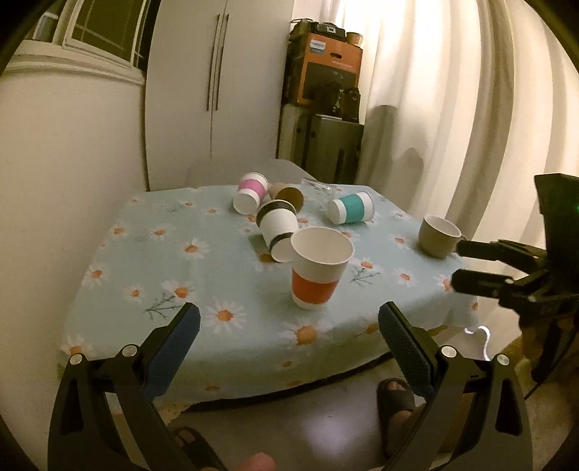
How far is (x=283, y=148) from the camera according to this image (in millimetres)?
1559

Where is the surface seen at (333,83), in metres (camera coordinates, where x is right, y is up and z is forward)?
(0.253, 0.956, 1.082)

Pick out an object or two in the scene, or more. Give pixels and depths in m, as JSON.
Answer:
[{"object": "orange cardboard box", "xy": [331, 69], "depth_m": 1.114}, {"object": "tall white wardrobe", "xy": [216, 90], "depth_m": 1.224}, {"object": "small table", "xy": [108, 290], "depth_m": 0.249}]

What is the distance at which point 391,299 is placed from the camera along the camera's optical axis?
0.312 meters

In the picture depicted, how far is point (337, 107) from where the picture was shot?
1.127 m

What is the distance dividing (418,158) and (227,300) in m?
1.184

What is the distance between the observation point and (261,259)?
36.1cm

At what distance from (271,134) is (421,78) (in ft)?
3.728

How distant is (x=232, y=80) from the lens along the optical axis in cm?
122.1

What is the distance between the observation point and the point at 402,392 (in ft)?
1.605

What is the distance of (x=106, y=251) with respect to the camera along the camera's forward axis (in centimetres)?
31.5

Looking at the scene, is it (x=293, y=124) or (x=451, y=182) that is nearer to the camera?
(x=451, y=182)

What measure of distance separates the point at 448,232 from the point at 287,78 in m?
1.512

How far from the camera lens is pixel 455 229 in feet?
1.368

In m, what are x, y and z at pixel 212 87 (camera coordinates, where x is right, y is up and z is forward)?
(-0.537, 1.068, 1.202)

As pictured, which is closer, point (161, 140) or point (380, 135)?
point (380, 135)

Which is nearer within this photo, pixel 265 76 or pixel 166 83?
pixel 166 83

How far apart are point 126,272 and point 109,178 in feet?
2.947
